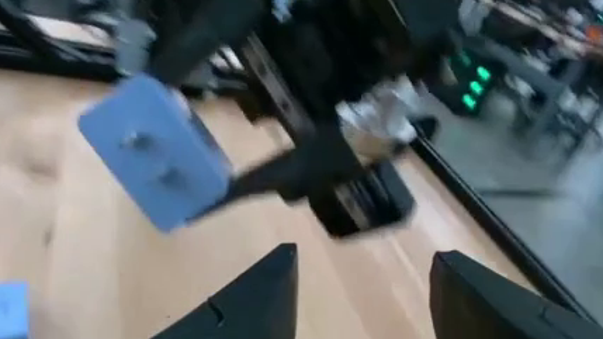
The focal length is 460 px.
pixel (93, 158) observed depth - 46.5 centimeters.
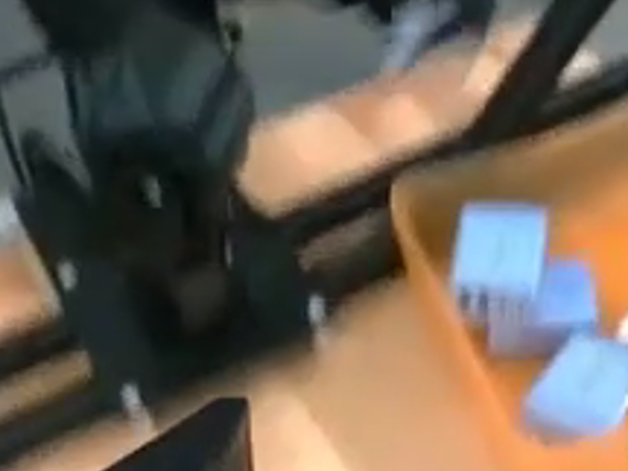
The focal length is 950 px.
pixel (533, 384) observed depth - 47.9 centimeters.
